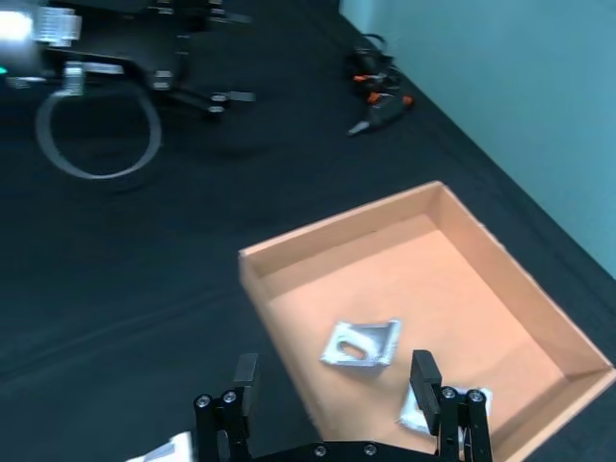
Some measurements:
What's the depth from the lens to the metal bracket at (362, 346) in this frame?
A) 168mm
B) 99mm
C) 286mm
C
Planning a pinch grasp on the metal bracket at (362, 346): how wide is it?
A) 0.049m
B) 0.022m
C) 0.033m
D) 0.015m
C
